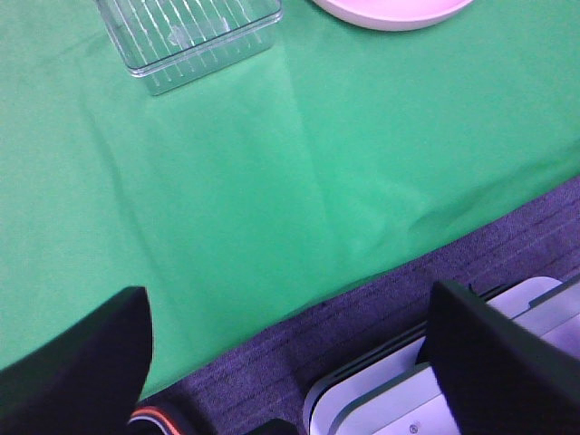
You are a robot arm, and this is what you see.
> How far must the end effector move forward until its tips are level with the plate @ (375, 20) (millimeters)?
319
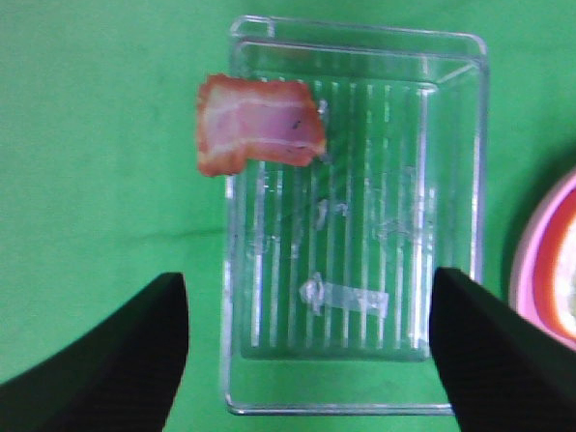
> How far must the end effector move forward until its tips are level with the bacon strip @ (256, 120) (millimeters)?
171
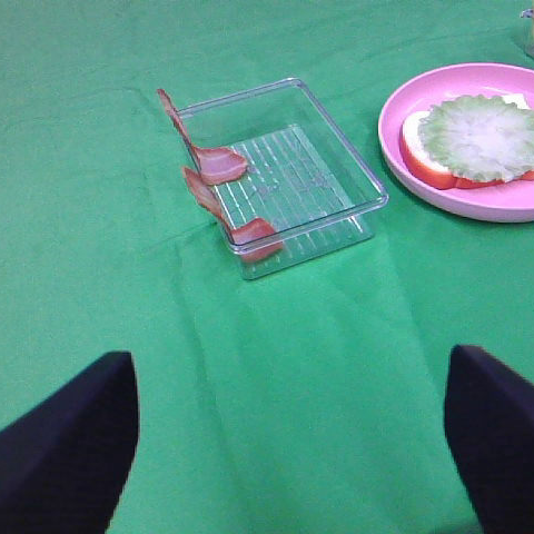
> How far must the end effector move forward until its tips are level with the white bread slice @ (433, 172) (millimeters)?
377
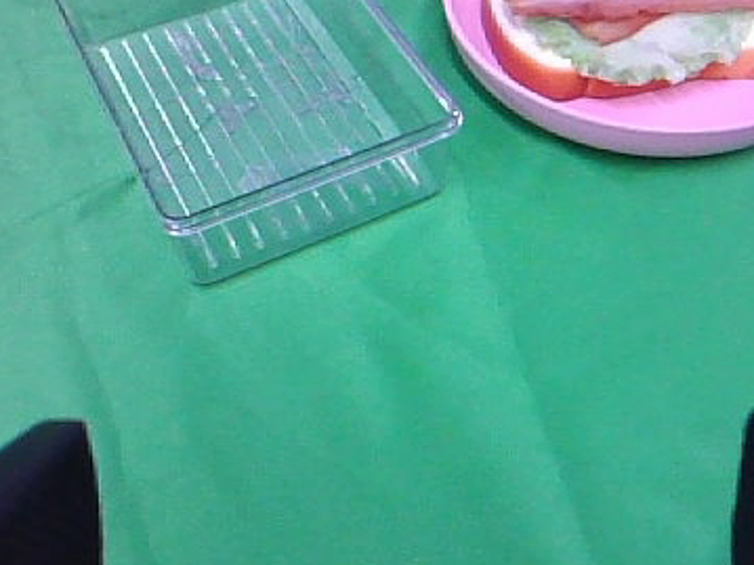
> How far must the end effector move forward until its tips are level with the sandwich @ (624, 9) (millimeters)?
404
